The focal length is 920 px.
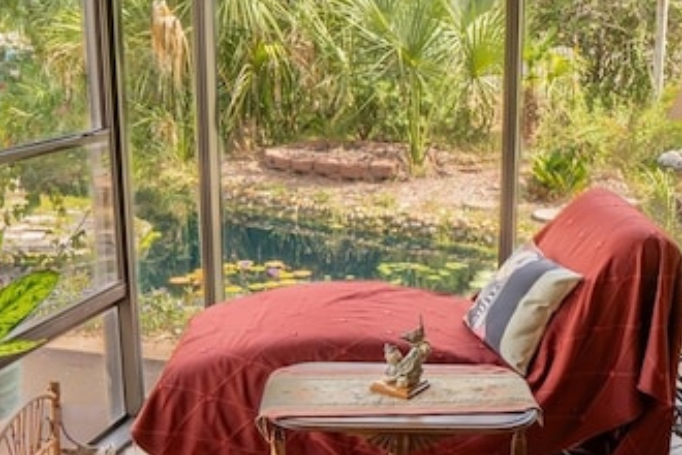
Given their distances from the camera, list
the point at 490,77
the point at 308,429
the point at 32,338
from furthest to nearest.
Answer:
the point at 490,77
the point at 32,338
the point at 308,429

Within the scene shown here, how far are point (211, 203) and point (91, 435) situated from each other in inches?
49.0

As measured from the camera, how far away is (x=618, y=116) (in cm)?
388

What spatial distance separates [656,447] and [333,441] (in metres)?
1.13

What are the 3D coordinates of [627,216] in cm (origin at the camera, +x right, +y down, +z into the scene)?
(101, -4, 325)

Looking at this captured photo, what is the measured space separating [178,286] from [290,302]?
80cm

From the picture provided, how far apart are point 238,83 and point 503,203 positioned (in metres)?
1.33

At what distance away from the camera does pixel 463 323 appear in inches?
138

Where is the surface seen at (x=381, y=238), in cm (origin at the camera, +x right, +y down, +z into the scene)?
(19, 5, 430)

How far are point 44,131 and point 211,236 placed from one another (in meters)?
1.34

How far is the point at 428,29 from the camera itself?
3.99 meters

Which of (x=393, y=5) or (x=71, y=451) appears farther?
(x=393, y=5)

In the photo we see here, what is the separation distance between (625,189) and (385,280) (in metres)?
1.16

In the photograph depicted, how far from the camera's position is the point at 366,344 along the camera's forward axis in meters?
3.21

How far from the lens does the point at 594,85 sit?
12.7ft

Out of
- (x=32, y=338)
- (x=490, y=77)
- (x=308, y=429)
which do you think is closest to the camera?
(x=308, y=429)

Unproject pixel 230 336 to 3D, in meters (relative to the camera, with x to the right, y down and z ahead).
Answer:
(-0.40, 0.40, 3.35)

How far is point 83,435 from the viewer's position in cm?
353

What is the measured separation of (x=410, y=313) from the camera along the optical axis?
3556 mm

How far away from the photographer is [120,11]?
11.3 feet

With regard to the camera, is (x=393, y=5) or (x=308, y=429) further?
(x=393, y=5)

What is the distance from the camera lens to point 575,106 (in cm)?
391

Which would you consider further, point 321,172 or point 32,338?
point 321,172
